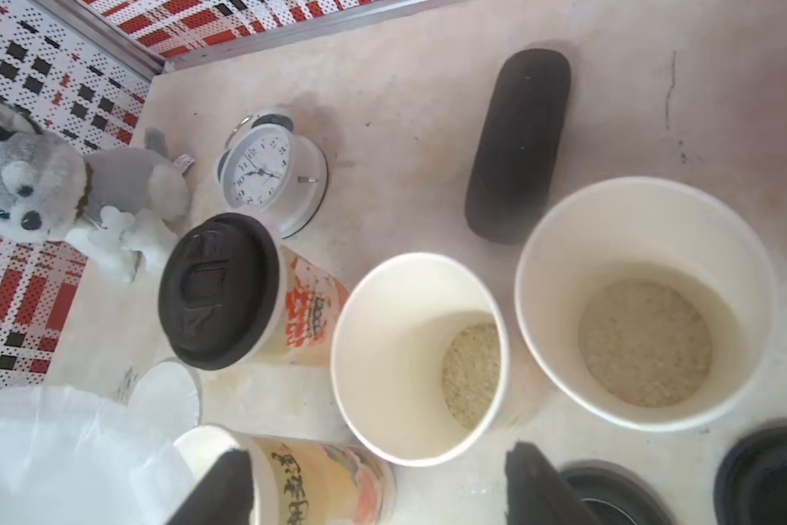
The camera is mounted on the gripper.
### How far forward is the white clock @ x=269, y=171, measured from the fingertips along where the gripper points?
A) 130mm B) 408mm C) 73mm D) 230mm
B

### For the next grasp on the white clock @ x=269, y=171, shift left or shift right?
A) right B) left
B

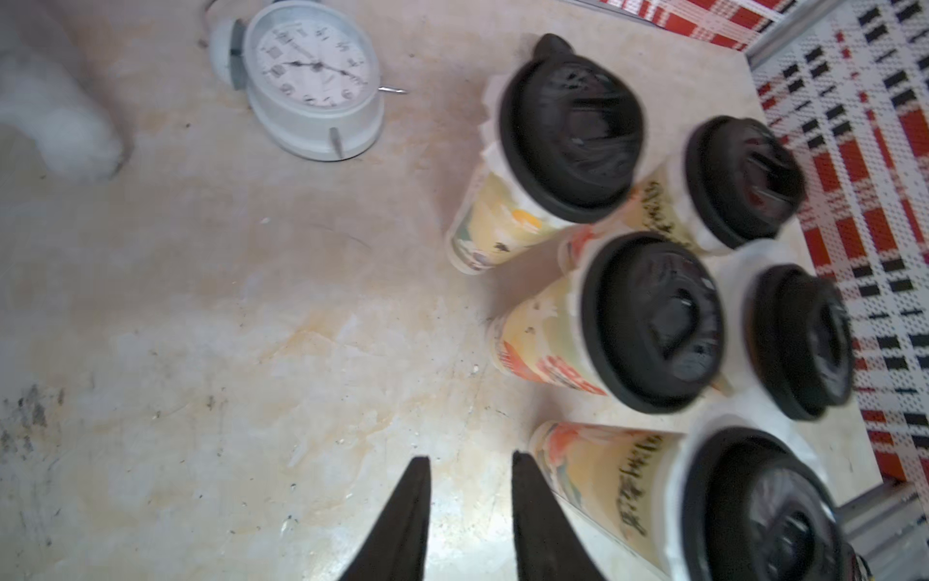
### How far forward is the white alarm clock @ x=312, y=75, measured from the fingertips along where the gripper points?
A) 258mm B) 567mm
A

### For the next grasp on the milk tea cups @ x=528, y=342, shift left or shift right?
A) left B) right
B

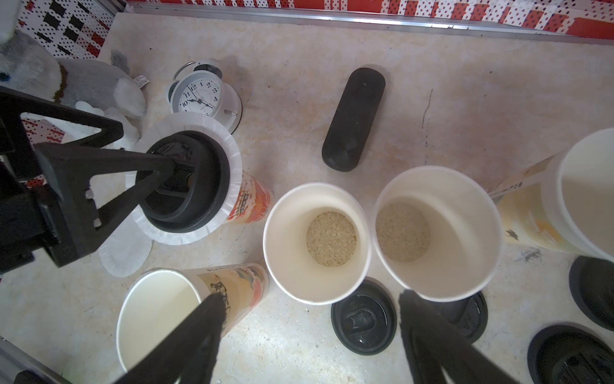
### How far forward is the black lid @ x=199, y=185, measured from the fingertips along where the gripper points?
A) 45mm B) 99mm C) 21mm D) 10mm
B

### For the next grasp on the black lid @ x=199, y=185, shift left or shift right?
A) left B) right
A

